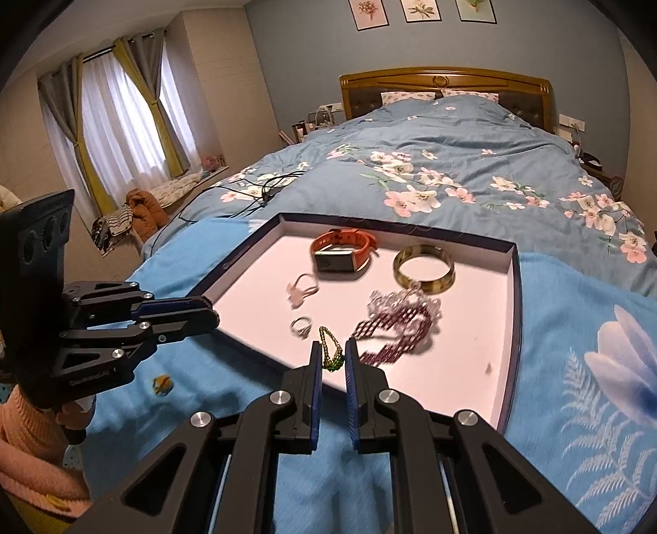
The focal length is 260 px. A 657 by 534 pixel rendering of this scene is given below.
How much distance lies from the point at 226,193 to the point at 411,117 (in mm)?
1099

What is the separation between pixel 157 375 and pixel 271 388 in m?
0.135

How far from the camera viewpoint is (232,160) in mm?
2306

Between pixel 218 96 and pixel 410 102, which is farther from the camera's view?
pixel 218 96

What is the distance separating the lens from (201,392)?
18.3cm

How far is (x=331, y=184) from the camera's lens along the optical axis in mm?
570

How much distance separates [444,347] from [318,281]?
0.141 m

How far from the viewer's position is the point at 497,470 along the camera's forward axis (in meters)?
0.042

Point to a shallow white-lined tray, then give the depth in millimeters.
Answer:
(508, 314), 174 millimeters

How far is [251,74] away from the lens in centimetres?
211.5

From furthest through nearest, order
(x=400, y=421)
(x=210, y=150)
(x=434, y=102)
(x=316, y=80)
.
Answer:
(x=210, y=150), (x=316, y=80), (x=434, y=102), (x=400, y=421)

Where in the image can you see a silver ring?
[302,326]

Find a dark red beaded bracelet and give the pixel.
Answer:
(397, 326)

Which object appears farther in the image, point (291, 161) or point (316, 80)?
point (316, 80)

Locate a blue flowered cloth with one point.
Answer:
[602,372]

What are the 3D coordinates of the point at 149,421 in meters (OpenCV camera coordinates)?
(-0.167, 0.138, 0.161)

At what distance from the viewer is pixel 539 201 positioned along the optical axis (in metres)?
0.499

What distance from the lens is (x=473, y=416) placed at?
0.060 metres

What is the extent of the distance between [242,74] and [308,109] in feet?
2.769

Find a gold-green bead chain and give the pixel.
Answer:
(330, 349)

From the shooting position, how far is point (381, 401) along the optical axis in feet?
0.243

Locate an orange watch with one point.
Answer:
(343, 249)

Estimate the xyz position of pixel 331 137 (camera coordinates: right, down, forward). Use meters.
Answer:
(0.018, -0.753, 1.358)
